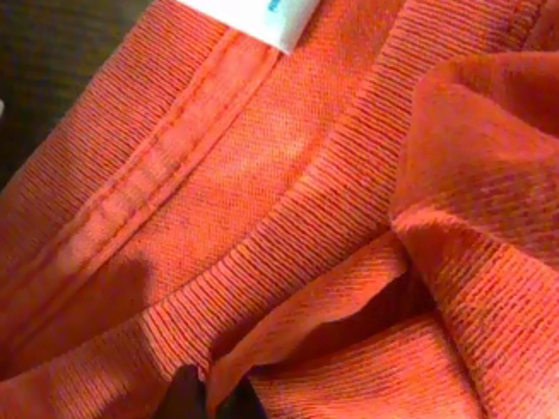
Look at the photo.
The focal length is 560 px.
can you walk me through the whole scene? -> a crumpled orange-red shirt fills most of the view, with its ribbed neckband and a stitched seam running diagonally across. a white tag pokes in at the top, and a dark brown surface shows in the top left corner. some dark tips, probably the gripper's, are at the bottom edge near a fold in the cloth.
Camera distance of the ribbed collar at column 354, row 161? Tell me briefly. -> Around 0.091 meters.
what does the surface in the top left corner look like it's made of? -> dark wood, it seems
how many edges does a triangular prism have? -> nine edges
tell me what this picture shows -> it's a close-up of a bunched-up orange-red shirt around its neckline, with part of a white tag showing at the top.
